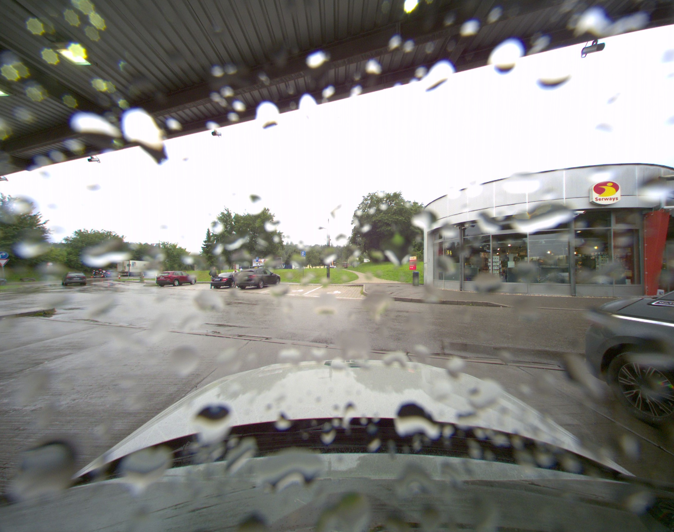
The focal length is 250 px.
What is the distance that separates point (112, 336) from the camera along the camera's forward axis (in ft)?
18.8

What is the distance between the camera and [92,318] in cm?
818

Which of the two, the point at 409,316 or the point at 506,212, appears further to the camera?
the point at 506,212

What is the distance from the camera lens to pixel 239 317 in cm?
780

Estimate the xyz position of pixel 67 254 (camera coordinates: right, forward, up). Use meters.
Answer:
(-56.02, 51.47, 2.03)

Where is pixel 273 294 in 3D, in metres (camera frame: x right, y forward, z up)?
(-4.21, 15.65, -1.83)

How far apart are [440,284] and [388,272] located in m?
12.2

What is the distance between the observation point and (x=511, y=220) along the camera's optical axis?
12.1m

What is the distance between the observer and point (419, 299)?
10.5m

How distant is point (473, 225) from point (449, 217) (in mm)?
1326

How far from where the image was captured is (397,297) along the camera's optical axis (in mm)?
11142

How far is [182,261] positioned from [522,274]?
291 feet

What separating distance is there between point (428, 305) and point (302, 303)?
519 centimetres

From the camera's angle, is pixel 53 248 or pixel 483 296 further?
pixel 53 248

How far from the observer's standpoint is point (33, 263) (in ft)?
141

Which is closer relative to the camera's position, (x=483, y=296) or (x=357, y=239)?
(x=483, y=296)

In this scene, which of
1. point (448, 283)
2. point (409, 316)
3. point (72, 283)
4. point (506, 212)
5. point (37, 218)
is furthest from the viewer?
point (37, 218)

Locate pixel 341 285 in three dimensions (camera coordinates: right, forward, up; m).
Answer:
(-0.01, 19.92, -1.60)

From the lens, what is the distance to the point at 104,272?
52926 mm

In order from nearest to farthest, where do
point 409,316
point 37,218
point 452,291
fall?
point 409,316
point 452,291
point 37,218

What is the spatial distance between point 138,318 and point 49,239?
190ft

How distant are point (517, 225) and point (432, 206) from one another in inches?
187

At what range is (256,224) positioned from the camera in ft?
162
